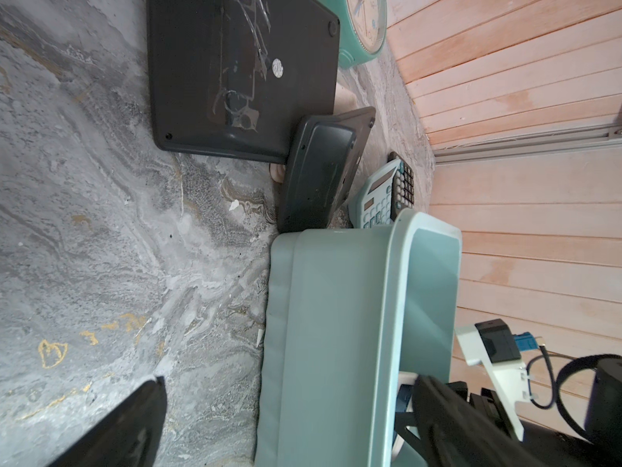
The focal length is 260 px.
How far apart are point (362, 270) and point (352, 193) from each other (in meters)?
0.232

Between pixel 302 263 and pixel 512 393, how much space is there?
0.743 feet

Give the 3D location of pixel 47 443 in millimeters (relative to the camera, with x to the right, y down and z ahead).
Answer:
(-154, 115, 136)

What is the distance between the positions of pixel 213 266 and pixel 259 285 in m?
0.059

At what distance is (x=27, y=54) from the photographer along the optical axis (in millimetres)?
125

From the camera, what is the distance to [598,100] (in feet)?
1.867

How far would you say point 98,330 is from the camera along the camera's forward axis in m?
0.155

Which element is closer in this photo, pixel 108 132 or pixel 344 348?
pixel 108 132

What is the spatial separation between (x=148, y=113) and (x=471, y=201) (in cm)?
77.9

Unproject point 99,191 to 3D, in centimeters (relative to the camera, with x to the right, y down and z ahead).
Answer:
(-13.2, -2.5, 15.2)

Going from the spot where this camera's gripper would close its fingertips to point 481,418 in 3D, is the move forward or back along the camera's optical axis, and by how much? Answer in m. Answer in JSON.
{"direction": "back", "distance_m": 0.022}

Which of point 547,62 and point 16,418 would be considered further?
point 547,62

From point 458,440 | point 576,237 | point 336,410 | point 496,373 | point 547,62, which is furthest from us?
point 576,237

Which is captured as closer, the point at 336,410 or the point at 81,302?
the point at 81,302

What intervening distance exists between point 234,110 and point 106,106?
0.079 m

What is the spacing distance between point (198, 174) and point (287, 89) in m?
0.098

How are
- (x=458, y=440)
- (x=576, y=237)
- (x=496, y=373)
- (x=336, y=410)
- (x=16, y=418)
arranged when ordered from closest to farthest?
1. (x=458, y=440)
2. (x=16, y=418)
3. (x=336, y=410)
4. (x=496, y=373)
5. (x=576, y=237)

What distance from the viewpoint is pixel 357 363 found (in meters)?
0.191

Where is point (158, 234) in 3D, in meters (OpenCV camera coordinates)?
(-0.112, 0.001, 0.181)

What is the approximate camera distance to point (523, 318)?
62.5cm

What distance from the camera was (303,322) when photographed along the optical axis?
227 millimetres

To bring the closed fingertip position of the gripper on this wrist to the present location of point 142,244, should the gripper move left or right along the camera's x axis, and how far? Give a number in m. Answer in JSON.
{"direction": "left", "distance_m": 0.110}

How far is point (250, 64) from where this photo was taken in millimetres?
185

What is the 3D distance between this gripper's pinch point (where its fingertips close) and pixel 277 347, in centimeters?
16.7

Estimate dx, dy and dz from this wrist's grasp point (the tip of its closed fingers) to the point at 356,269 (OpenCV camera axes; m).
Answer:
(0.040, -0.027, 0.102)

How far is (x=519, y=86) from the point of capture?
0.567 metres

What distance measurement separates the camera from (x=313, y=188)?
0.828 feet
